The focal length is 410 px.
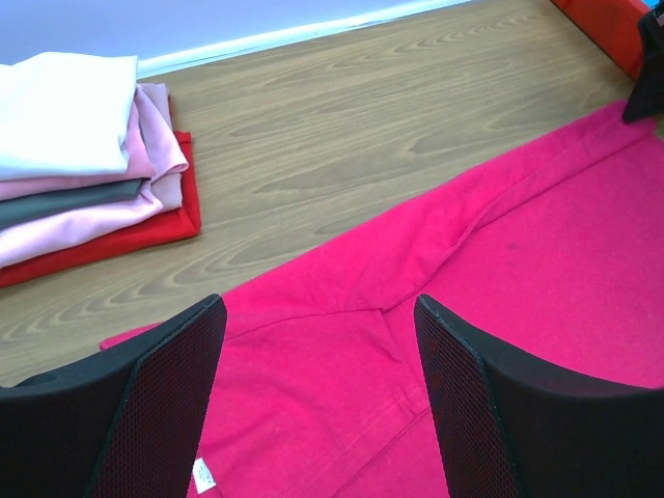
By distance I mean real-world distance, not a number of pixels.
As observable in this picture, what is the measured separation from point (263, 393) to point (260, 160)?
0.867ft

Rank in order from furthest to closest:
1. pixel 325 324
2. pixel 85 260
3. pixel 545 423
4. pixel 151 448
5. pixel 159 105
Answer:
pixel 159 105 > pixel 85 260 > pixel 325 324 > pixel 151 448 > pixel 545 423

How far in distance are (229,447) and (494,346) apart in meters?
0.303

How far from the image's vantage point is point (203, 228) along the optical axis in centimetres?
43.6

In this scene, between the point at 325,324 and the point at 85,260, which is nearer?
the point at 325,324

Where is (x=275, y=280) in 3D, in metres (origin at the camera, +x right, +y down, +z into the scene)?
(-0.059, 0.026, 0.402)

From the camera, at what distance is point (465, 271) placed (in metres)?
0.409

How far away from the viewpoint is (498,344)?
3.79 inches

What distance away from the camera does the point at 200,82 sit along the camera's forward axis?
538 mm

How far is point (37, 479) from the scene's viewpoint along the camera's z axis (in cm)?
6.1

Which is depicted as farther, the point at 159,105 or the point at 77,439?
the point at 159,105

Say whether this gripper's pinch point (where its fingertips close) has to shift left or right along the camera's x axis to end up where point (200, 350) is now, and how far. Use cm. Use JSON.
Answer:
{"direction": "left", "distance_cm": 3.4}

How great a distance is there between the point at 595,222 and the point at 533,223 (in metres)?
0.067

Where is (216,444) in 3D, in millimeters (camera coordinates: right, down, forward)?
(-99, 159, 336)

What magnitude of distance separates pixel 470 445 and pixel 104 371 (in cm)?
7.9

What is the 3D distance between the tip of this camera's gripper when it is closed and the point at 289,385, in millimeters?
231

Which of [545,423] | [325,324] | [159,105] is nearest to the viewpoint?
[545,423]

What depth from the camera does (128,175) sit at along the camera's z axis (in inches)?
14.48

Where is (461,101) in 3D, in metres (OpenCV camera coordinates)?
(0.163, -0.196, 0.520)

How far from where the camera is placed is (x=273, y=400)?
1.153 ft

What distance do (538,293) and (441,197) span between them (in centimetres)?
13.9

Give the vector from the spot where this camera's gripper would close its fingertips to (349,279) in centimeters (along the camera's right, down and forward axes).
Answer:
(2.1, 0.7, 25.2)

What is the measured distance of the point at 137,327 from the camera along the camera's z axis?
387 millimetres

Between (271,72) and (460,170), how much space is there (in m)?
0.286

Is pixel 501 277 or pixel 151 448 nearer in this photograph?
pixel 151 448

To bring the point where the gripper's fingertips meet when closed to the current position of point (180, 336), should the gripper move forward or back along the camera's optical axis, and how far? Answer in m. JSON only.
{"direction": "back", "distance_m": 0.042}

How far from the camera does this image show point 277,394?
354 millimetres
